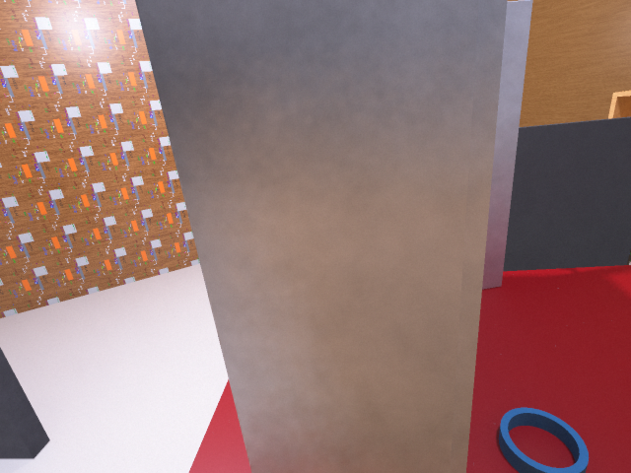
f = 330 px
For this photo, is point (89, 21) or point (144, 236) closer to the camera?
A) point (89, 21) B) point (144, 236)
A)
Give me the depth of point (307, 314).
A) 0.8ft B) 0.5ft C) 0.3ft D) 1.5ft
A)
Is the camera closer to point (101, 86) than to point (199, 158)?
A) Yes B) No
B)
Please determine how far apart point (199, 158) and point (307, 314) are.
A) 0.6ft B) 0.5ft
B)
Of the two, point (69, 34) and point (236, 464), which one is farther back?
A) point (69, 34) B) point (236, 464)
A)
What's the spatial distance between point (236, 464) and point (101, 86)?
A) 8.7ft B) 4.1ft C) 6.0ft
A)
